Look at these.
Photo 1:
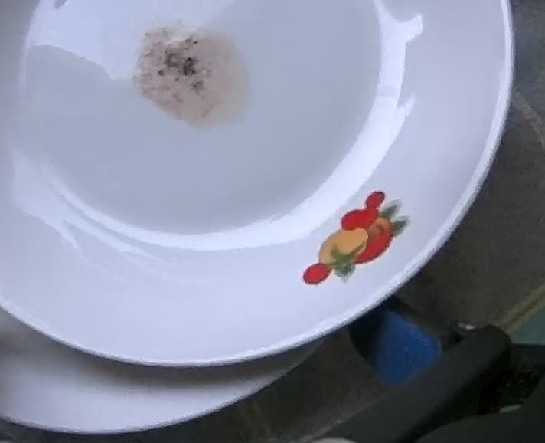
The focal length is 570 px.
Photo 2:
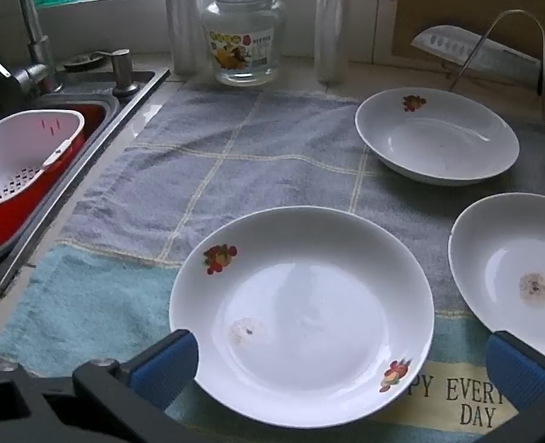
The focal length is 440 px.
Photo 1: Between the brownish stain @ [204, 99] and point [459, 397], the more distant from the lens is the brownish stain @ [204, 99].
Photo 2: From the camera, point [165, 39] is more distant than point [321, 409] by 418 millimeters.
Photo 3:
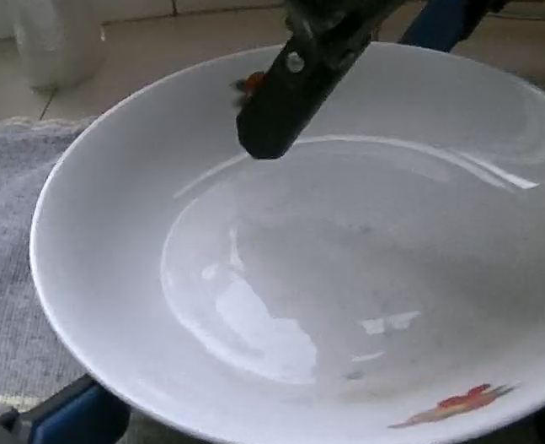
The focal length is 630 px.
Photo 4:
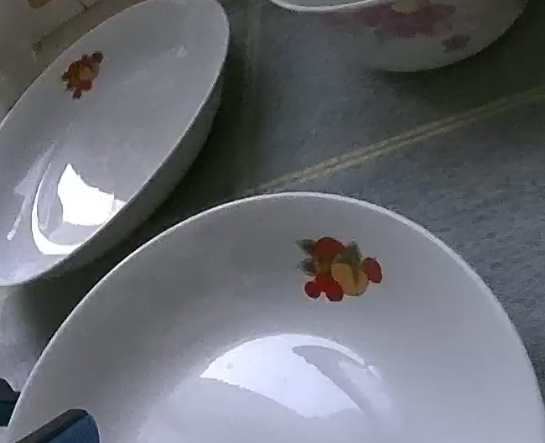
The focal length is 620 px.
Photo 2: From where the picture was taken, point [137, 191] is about 431 millimeters away.
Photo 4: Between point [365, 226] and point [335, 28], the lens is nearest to point [365, 226].
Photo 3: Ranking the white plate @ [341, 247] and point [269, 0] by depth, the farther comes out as point [269, 0].
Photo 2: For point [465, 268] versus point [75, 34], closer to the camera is point [465, 268].
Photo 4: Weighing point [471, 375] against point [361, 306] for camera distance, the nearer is point [471, 375].
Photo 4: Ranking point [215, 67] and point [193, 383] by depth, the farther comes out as point [215, 67].
